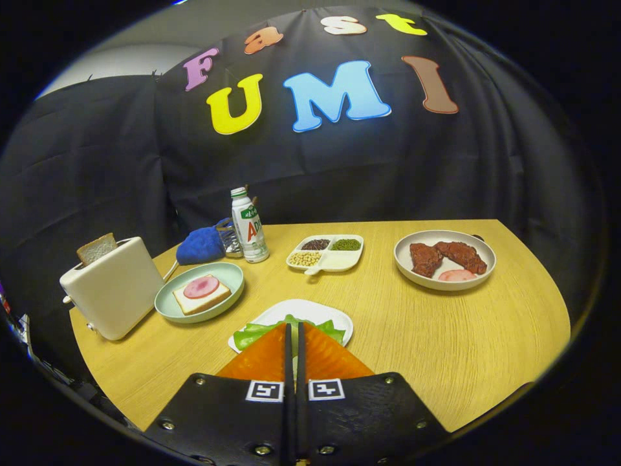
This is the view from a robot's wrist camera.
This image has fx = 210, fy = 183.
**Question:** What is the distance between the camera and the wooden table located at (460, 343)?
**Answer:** Roughly 0.173 m

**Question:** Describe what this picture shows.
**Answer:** A gripper with orange fingers faces a wooden table set with various foods and kitchen items, in front of a dark curtain with colorful letters on it.

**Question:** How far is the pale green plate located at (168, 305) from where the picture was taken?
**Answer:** Roughly 0.337 m

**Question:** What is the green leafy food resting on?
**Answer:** The green leafy food is on a white plate.

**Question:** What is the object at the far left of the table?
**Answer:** A white toaster

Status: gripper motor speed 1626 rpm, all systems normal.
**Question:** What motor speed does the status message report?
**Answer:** 1626 rpm

